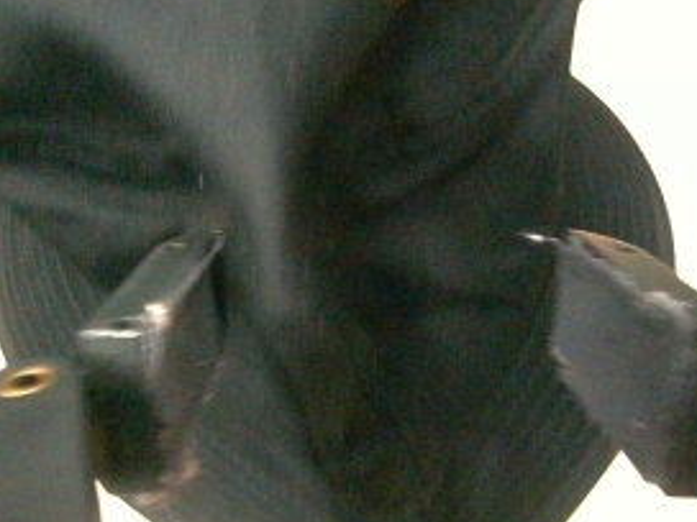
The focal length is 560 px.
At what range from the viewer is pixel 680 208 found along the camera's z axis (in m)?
0.374

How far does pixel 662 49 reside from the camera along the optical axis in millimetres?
406

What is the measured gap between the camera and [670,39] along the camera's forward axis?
1.339 feet

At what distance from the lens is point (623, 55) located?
1.334 feet

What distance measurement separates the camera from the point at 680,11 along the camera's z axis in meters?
0.414

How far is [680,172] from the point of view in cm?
38.2

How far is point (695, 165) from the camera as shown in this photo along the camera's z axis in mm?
383

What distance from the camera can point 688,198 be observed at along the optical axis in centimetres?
37.6

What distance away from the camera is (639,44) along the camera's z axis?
408 mm
